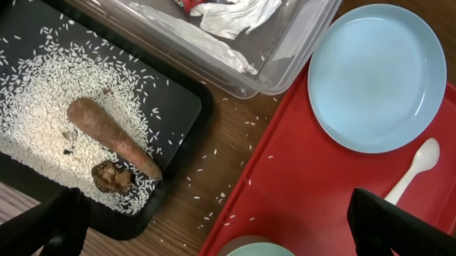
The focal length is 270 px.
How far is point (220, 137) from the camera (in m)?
0.34
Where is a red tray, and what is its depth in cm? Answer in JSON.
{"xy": [295, 186], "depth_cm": 34.7}
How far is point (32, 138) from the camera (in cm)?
29.7
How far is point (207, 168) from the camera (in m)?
0.33
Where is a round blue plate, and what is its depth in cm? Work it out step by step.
Pixel: (377, 75)
Opposite edges: (338, 142), (417, 16)
Size in the image = √((417 − 338)² + (142 − 16)²) = 149 px
Physical size ≈ 19.0 cm
Distance = focal length × physical size ÷ size in the image = 270 × 19.0 ÷ 149 = 34.4 cm
